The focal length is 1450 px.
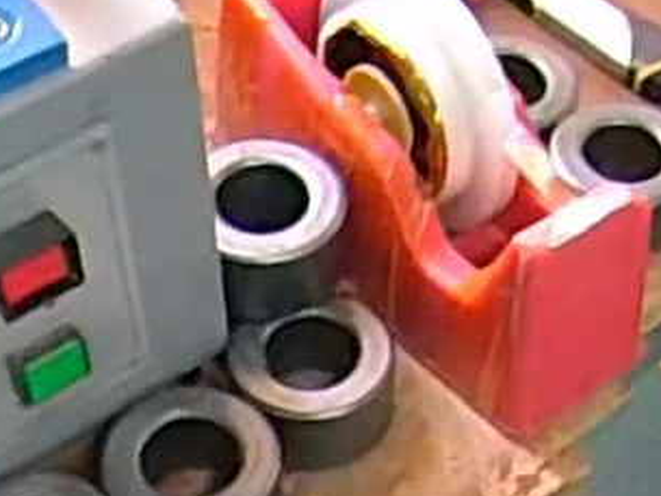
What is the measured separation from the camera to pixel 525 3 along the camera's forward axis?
706mm

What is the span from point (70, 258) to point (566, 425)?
211 mm

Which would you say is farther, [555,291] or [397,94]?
[397,94]

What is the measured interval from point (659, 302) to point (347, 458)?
0.506 ft

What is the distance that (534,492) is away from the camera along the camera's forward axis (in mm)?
532

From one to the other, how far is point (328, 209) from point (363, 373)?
0.06 metres

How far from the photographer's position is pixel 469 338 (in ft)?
1.74

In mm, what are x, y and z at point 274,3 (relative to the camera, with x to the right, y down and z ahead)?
(-22, -96, 575)

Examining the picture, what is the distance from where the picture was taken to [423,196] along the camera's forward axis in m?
0.54

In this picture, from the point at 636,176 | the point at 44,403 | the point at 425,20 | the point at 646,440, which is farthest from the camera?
the point at 646,440

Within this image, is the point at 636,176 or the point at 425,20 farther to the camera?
the point at 636,176

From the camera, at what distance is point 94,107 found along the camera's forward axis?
42.7 cm

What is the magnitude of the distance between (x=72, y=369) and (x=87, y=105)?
0.10 m

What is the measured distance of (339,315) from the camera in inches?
21.35

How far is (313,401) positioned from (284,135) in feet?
0.35

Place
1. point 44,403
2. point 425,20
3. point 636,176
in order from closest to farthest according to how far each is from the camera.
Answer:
point 44,403 → point 425,20 → point 636,176

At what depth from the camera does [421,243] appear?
0.54 m

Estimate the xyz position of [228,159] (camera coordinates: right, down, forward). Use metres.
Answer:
(-0.037, -0.033, 0.536)

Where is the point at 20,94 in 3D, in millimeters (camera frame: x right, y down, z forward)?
(-87, -43, 411)

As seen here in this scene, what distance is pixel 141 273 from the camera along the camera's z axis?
481 millimetres

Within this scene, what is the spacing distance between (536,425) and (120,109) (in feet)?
0.68

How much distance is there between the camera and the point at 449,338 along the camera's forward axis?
539 mm

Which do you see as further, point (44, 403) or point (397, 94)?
point (397, 94)
